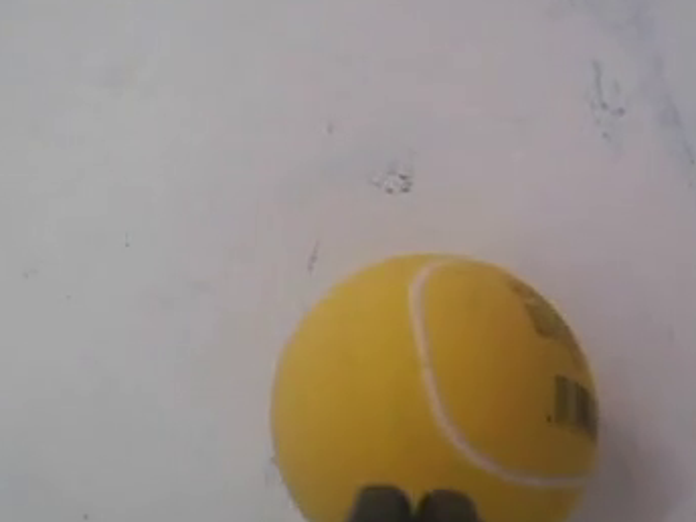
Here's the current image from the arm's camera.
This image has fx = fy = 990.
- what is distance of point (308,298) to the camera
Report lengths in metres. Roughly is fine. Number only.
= 0.22
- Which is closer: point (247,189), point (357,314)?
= point (357,314)
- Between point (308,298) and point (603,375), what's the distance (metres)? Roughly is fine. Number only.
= 0.07
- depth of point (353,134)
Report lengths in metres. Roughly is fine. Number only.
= 0.22
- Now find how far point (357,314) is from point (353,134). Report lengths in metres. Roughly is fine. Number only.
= 0.07
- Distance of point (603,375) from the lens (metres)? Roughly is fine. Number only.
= 0.21
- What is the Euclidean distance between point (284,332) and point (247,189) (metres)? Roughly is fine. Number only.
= 0.03
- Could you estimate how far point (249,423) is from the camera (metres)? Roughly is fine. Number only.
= 0.22
